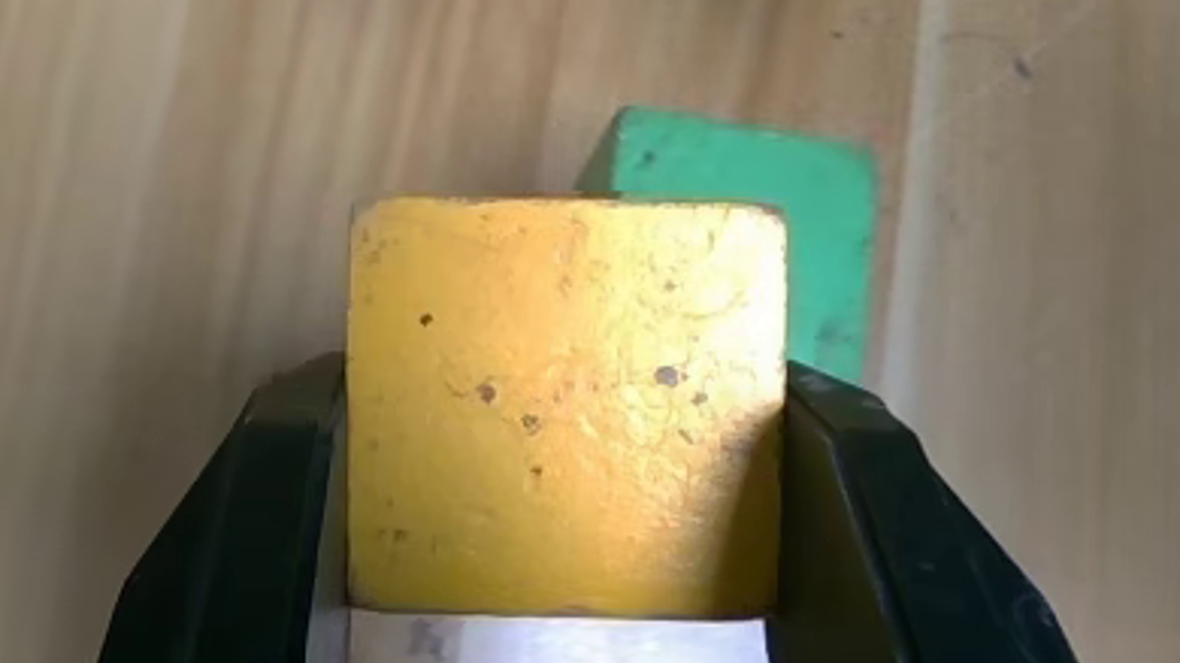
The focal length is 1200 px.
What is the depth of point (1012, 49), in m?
0.27
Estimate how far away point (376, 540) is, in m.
0.11
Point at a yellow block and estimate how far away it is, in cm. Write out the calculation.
Position in the image: (567, 364)
Opposite edges: (349, 408), (779, 408)
Span in pixels = 779 - 349 = 430 px
Actual span ≈ 3.9 cm
Distance = focal length · actual span / span in pixels = 1200 · 3.9 / 430 = 10.9 cm
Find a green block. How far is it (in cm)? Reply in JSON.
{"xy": [652, 155], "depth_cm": 18.0}
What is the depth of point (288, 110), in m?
0.25
